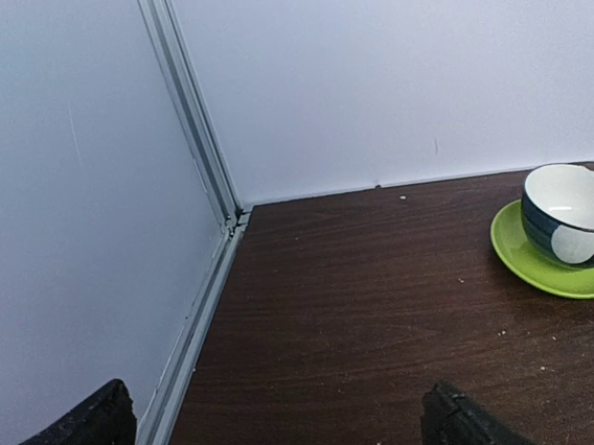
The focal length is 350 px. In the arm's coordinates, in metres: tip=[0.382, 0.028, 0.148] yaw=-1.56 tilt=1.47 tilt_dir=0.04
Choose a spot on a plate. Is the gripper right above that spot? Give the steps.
Plate: at (573, 283)
Spot straight below the gripper: below the image
Offset right in the image ≈ 0.232 m
Offset up in the image ≈ 0.118 m
Image right, in the arm's axes = (cos(yaw), sin(yaw)) = (cos(-1.56), sin(-1.56)) = (0.011, -1.000)
Image up, in the arm's axes = (-sin(yaw), cos(yaw)) = (1.000, 0.011)
Move = offset right × image right + offset up × image up = 0.232 × (0.011, -1.000) + 0.118 × (1.000, 0.011) = (0.121, -0.231) m
New position = tip + move = (0.382, 0.028) + (0.121, -0.231) = (0.503, -0.203) m
Distance to move = √(0.121² + (-0.231)²) = 0.261 m
Lined up (within 0.02 m)? 0.261 ≥ 0.02, so no
